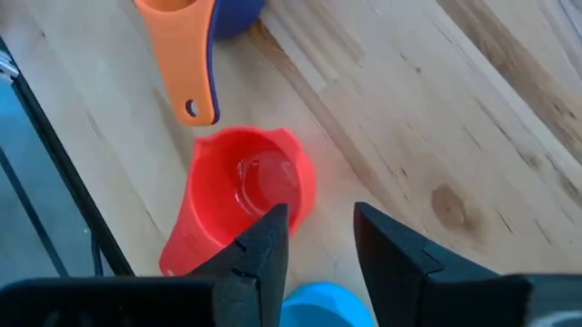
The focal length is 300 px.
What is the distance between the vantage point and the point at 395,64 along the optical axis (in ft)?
0.593

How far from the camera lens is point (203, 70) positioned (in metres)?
0.167

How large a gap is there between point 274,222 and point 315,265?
0.134 metres

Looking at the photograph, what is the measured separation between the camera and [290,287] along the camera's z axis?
0.214m

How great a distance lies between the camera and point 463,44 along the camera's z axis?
6.61 inches

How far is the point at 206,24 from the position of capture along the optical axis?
160 mm

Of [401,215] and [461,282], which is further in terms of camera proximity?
[401,215]

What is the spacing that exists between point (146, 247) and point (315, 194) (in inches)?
6.54

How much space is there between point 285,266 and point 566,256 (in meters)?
0.166

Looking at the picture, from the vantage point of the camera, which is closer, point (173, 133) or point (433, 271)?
point (433, 271)

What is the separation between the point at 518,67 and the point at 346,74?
9.5 centimetres

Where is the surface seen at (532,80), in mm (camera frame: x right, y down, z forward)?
(128, -46, 158)

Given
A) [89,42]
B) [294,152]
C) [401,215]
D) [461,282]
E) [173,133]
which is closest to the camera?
[461,282]

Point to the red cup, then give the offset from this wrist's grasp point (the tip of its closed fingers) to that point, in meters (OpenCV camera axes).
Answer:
[246,194], offset (-0.046, 0.003, 0.102)

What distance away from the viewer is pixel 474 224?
0.172 metres

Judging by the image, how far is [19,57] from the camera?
302 millimetres

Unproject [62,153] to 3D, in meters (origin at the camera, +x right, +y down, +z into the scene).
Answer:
(-0.233, -0.011, 0.289)

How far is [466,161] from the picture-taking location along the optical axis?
17.1cm
